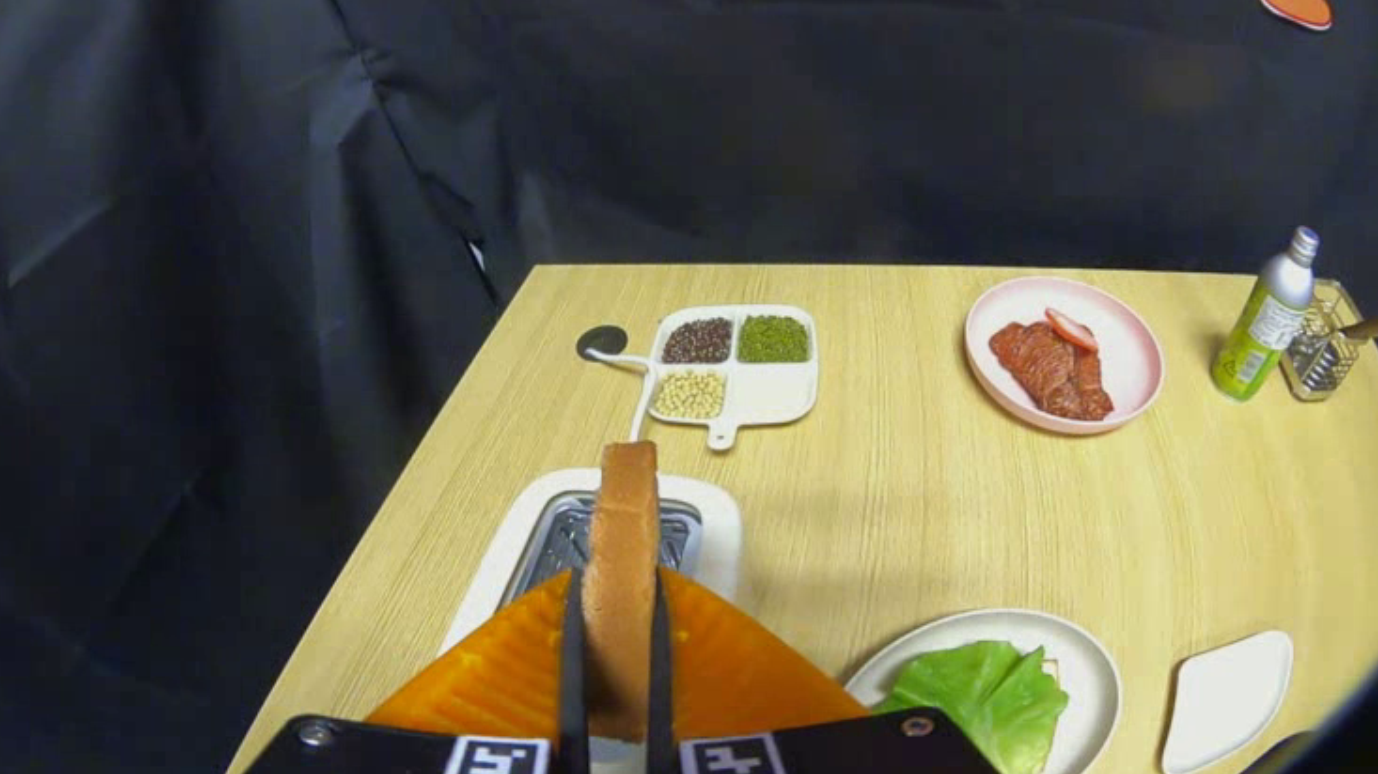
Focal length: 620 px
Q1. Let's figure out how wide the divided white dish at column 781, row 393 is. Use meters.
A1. Approximately 0.148 m.

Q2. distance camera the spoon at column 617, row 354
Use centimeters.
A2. Maybe 61.3 cm.

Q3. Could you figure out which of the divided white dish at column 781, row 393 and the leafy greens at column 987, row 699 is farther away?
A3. Looks like the divided white dish.

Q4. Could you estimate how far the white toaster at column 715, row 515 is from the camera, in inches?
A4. Its depth is about 10.3 in.

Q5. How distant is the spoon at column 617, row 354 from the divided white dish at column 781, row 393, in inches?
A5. ~7.0 in

